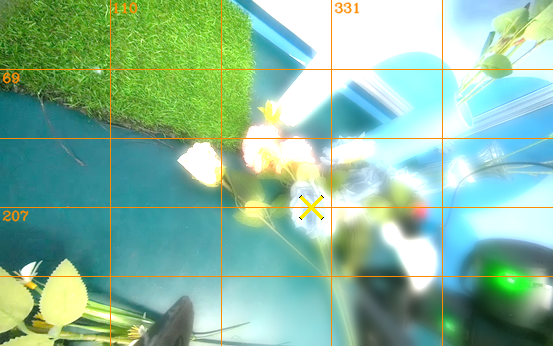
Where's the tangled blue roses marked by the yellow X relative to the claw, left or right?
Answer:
right
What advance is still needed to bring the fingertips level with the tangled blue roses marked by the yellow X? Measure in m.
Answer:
0.179
